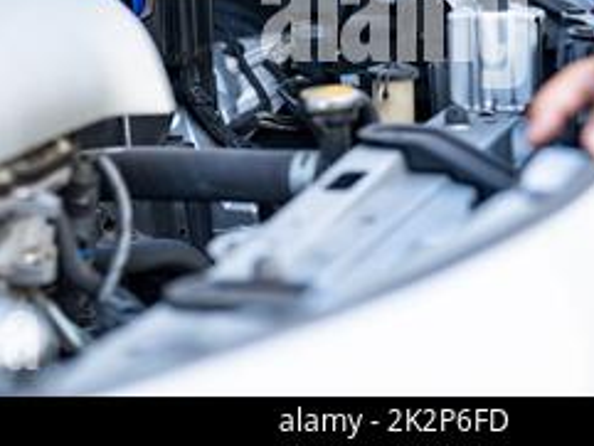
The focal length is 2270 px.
Comparing how far the spot at (45, 6) and the spot at (324, 18) are from the camera, the nearer is the spot at (45, 6).
Along the camera's viewing axis, the black rubber hose at (215, 176) is 2.37m out.
Looking through the camera, the spot at (109, 80) is about 2.22m away.
The camera sees the spot at (8, 141) at a depth of 2.10m.
